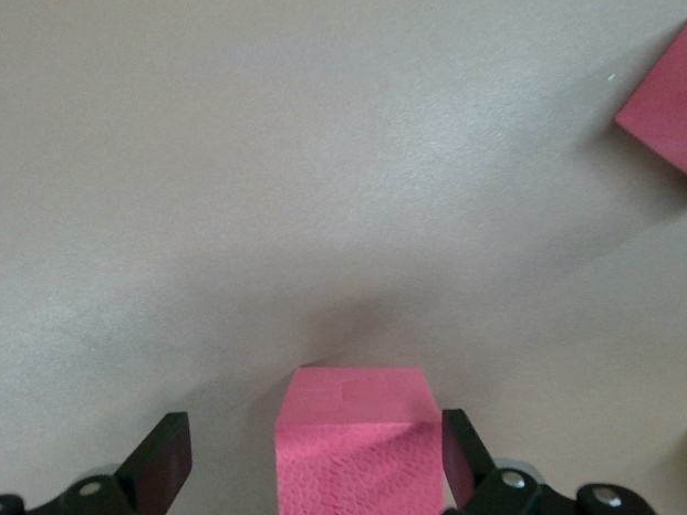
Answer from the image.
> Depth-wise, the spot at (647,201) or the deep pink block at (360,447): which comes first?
deep pink block at (360,447)
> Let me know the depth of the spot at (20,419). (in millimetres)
211
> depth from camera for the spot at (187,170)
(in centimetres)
20.2
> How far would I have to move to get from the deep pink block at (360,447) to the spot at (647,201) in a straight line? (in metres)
0.176
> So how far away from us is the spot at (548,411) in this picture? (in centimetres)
20.9
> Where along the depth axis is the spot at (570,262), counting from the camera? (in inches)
8.0
